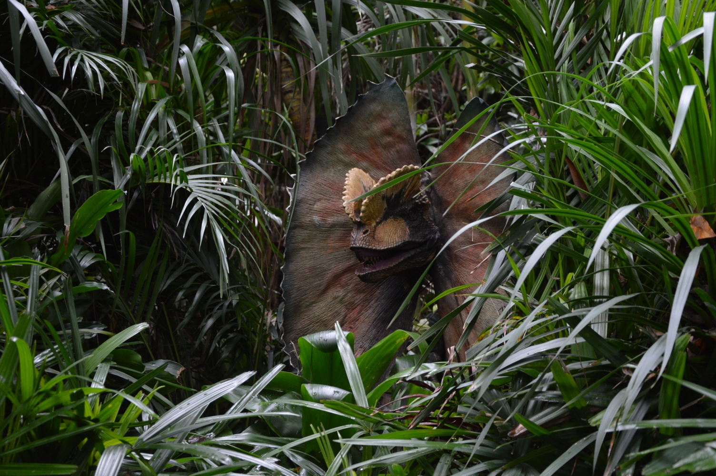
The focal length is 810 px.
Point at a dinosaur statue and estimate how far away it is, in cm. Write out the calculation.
Pixel: (386, 223)
Edge pixels: (294, 361), (472, 101)
Apparent size = √((472 − 294)² + (361 − 101)²) = 315 px
Physical size ≈ 105.0 cm
Distance from the camera = focal length × physical size / apparent size = 810 × 105.0 / 315 = 270.0 cm
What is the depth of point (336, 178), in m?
2.742
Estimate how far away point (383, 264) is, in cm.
261.8
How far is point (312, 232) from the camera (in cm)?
272.9
